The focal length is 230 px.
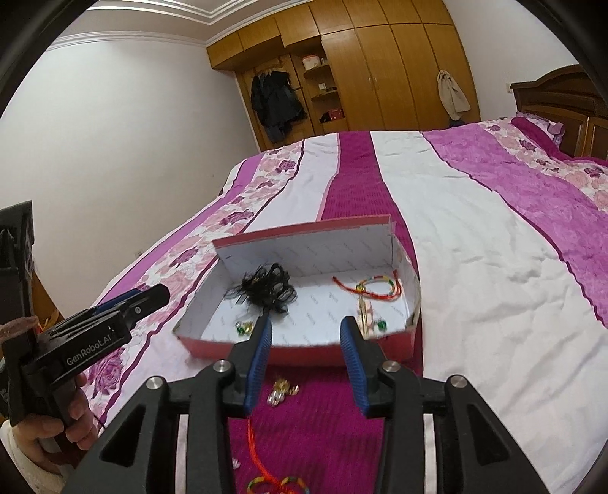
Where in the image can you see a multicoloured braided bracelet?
(277, 484)

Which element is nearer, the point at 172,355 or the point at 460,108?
the point at 172,355

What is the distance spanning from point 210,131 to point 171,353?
8.632ft

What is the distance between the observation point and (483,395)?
0.431ft

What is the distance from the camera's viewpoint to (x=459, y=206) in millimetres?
399

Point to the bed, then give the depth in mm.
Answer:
[475,266], 254 mm

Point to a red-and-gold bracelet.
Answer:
(374, 289)

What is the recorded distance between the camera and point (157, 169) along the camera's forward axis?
1.582 m

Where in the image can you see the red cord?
[250,437]

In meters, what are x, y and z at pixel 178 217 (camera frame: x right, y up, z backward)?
(-1.125, 0.412, -1.839)

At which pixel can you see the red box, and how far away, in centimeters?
[304,352], 20.1 centimeters

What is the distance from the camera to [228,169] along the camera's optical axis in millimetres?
2495

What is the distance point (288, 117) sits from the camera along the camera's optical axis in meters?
2.619

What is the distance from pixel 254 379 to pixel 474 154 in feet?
3.603

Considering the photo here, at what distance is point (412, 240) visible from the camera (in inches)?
13.91

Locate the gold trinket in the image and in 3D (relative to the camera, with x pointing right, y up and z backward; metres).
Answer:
(282, 391), at (-0.020, -0.124, -0.201)

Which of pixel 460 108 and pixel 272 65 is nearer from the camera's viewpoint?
pixel 460 108

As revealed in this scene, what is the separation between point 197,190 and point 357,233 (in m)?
2.189

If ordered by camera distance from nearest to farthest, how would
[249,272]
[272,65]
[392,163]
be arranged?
1. [249,272]
2. [392,163]
3. [272,65]

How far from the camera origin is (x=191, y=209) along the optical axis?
199.1 centimetres

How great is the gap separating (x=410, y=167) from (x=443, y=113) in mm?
1986

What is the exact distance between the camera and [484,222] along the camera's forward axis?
325 millimetres

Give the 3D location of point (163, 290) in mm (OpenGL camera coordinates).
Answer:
(-111, -21, -160)
